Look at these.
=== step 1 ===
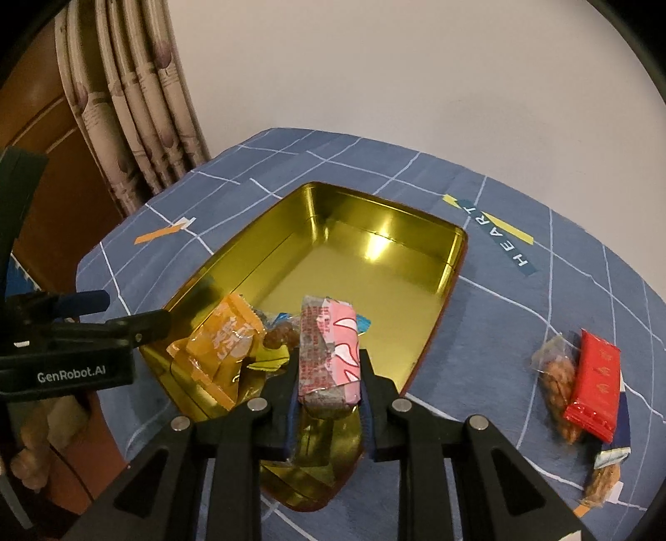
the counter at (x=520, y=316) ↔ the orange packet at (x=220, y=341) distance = 26 centimetres
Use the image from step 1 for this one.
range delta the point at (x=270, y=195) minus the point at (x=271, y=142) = -15 centimetres
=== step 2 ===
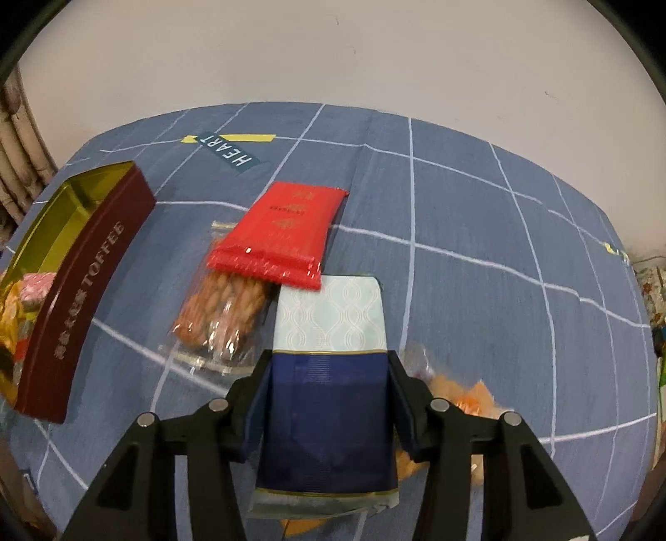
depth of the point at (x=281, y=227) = 14 centimetres
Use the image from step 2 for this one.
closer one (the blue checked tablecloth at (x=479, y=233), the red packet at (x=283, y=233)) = the red packet
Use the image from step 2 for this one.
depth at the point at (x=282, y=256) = 13 centimetres
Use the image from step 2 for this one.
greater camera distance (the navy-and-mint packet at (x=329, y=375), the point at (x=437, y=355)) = the point at (x=437, y=355)
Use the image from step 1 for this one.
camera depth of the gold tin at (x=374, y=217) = 25 centimetres
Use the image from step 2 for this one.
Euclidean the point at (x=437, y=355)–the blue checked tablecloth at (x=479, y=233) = 12 centimetres
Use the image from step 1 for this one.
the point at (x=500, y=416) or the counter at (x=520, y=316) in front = the point at (x=500, y=416)
